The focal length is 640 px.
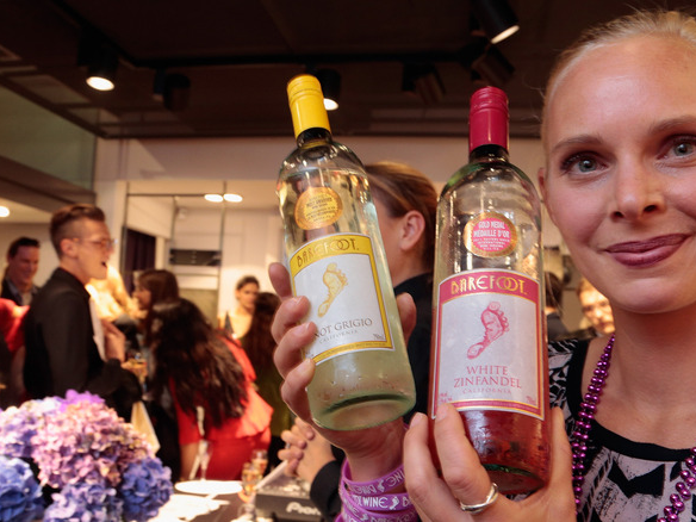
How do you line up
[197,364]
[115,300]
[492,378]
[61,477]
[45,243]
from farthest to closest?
[45,243], [115,300], [197,364], [61,477], [492,378]

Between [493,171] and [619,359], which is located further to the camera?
[619,359]

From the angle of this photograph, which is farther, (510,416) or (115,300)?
(115,300)

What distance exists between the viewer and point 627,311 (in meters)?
0.72

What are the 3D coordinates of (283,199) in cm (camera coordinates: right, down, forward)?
(-7, -7, 69)

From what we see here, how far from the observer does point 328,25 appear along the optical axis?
144 inches

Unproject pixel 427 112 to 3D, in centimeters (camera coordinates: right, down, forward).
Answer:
(61, -114, 491)

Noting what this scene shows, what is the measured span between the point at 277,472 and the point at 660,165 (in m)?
1.68

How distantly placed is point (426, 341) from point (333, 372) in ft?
2.16

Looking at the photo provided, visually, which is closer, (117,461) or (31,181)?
(117,461)

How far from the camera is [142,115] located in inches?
207

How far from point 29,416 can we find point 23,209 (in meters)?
4.47

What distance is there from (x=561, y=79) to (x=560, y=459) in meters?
0.42

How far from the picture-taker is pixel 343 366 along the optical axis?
58 cm

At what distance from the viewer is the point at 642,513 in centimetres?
68

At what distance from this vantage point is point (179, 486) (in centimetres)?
224

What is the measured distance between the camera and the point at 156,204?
609 cm

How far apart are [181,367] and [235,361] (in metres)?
0.26

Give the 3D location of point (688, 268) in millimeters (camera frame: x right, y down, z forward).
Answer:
(328, 7, 622)

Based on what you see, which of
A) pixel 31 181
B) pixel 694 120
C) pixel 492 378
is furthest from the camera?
pixel 31 181

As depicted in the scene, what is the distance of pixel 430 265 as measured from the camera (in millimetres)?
1534

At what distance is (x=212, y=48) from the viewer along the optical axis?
4021 millimetres

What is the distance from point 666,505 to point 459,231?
364 millimetres
